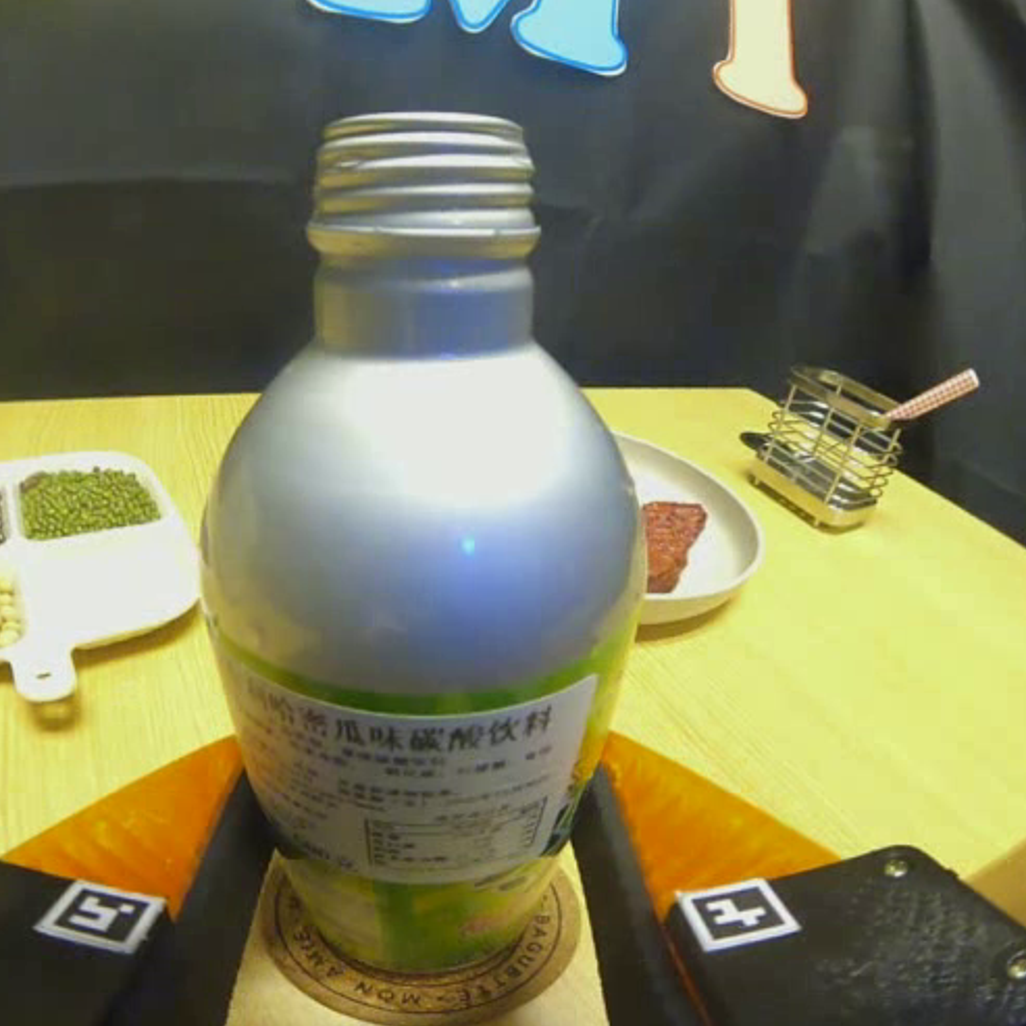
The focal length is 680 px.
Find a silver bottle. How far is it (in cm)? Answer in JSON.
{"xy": [421, 513], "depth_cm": 7.4}
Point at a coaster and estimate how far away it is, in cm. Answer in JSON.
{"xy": [311, 960], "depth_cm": 12.3}
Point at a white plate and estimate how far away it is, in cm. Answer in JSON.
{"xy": [671, 481], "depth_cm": 41.5}
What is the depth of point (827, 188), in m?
0.753
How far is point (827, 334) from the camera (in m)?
0.869
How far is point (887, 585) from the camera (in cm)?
35.3
